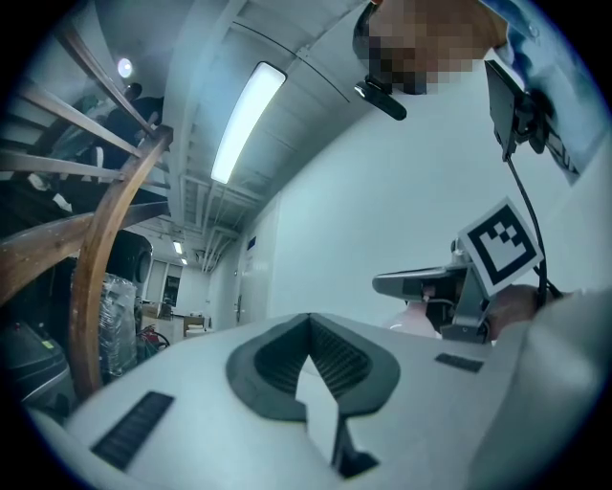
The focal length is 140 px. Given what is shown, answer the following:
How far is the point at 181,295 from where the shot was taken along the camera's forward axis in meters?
2.106

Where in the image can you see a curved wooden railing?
[100,268]

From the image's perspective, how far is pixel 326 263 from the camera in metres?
0.628

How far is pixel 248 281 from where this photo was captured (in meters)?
1.280

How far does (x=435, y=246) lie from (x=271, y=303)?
0.926m

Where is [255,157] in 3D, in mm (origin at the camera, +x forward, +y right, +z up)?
(1036, -427, 724)

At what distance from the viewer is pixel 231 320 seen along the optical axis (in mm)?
1539

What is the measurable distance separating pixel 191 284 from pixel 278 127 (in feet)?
9.724

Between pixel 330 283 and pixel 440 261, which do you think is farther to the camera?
pixel 330 283

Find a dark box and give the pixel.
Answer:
(507, 95)

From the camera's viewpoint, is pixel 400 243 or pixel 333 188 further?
pixel 333 188

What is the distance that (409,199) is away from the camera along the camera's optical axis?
0.402 meters

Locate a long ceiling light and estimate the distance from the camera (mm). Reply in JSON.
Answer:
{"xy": [247, 120], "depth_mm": 617}

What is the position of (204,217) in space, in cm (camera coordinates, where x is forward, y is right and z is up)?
(155.8, -128.9, 35.4)

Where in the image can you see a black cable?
(524, 190)

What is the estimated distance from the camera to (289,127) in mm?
849

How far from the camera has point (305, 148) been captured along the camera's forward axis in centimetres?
94.0

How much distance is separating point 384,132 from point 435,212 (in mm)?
428

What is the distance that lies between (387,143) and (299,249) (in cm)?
65.6

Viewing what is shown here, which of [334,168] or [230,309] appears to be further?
[230,309]

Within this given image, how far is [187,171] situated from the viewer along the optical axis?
40.48 inches
